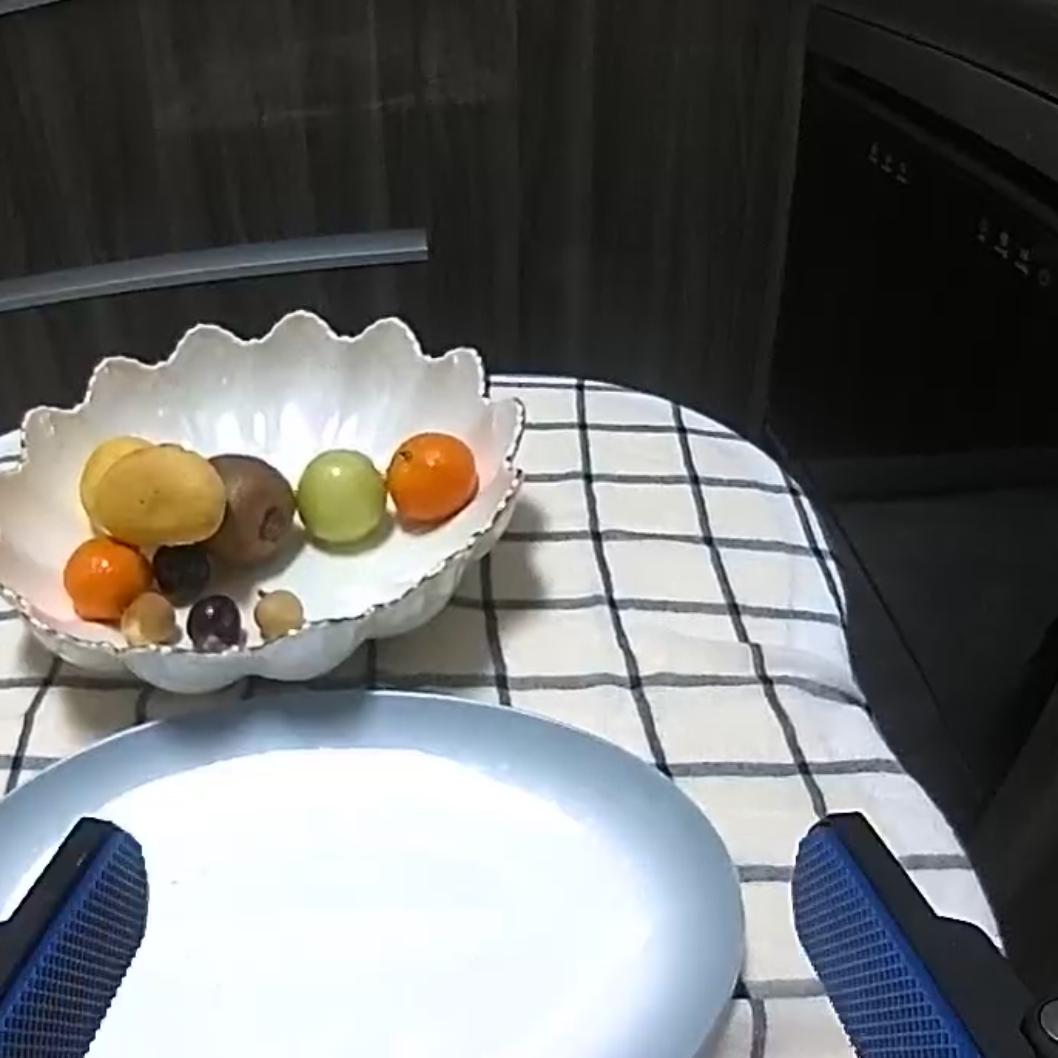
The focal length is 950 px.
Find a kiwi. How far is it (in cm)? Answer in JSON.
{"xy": [261, 509], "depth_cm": 47.3}
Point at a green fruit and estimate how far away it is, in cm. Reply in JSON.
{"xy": [338, 488], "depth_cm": 48.7}
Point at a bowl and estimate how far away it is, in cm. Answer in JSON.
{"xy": [303, 390], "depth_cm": 58.2}
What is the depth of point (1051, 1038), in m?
0.067
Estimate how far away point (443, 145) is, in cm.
93.8
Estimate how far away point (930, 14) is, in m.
0.605
